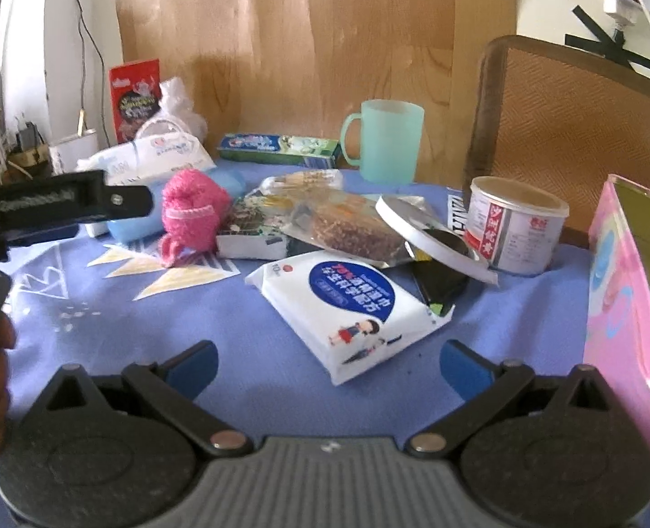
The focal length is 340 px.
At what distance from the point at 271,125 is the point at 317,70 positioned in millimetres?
126

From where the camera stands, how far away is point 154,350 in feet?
0.553

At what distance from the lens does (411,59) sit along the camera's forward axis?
0.406m

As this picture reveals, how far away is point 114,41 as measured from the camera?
53.2cm

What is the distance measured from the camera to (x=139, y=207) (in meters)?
0.160

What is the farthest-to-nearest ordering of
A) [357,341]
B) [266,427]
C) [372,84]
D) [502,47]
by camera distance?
[372,84] → [502,47] → [357,341] → [266,427]

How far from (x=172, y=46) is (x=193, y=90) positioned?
10.9cm

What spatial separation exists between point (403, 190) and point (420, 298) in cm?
22.3

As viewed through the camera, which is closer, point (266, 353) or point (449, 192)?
point (266, 353)

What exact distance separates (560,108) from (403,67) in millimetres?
229

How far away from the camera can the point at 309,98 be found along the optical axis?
1.611 ft

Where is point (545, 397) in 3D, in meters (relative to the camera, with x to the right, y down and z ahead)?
(0.059, 0.036, 0.071)

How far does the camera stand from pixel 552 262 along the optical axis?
9.17 inches

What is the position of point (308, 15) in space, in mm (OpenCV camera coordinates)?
(-28, -381, 415)

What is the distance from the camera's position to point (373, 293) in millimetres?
191

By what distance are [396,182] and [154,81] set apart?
424 millimetres

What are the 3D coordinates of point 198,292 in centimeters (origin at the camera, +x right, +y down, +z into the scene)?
(-8.4, 1.9, 21.4)

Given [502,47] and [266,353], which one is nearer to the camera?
[266,353]

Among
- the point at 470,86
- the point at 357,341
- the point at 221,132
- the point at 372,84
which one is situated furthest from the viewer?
the point at 221,132

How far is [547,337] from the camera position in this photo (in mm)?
169

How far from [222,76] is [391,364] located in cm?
57.3

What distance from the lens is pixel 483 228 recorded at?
0.234 metres

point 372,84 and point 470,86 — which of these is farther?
point 372,84
